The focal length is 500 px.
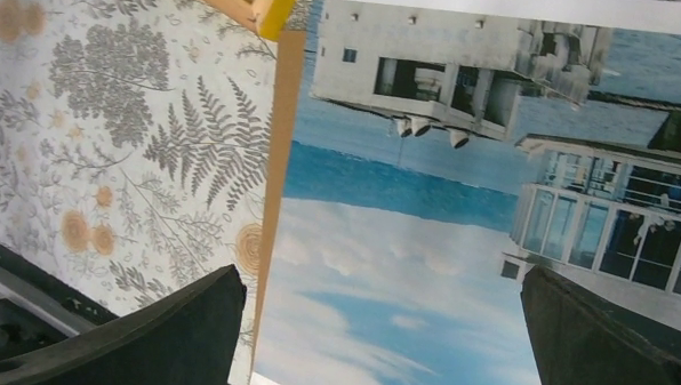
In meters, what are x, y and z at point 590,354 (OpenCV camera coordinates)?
(0.051, 0.033, 0.094)

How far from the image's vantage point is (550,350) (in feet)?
0.389

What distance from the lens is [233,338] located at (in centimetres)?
14.1

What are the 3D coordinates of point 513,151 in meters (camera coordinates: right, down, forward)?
(0.097, -0.023, 0.270)

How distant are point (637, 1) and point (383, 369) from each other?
0.834 ft

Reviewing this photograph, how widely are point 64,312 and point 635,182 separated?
0.509 metres

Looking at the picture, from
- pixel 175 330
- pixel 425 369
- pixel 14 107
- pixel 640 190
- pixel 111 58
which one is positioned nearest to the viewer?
pixel 175 330

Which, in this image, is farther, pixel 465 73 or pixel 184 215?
pixel 184 215

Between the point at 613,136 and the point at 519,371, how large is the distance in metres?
0.141

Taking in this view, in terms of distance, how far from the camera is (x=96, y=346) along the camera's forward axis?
0.088 meters

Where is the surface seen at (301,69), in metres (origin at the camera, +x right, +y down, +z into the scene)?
(-0.025, -0.082, 0.339)

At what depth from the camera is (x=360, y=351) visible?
0.325m

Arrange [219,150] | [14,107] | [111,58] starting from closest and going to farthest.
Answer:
1. [219,150]
2. [111,58]
3. [14,107]

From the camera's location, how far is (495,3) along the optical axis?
0.269 meters

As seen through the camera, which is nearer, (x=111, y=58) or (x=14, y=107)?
(x=111, y=58)

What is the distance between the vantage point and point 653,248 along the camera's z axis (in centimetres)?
23.6

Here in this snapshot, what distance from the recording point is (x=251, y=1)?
0.356m

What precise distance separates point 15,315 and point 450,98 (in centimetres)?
49.2

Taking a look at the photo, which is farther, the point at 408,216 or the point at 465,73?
the point at 408,216

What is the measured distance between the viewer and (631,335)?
0.084 metres

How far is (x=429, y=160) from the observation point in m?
0.295

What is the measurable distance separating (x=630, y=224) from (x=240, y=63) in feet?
0.915

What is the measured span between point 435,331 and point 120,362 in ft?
0.790
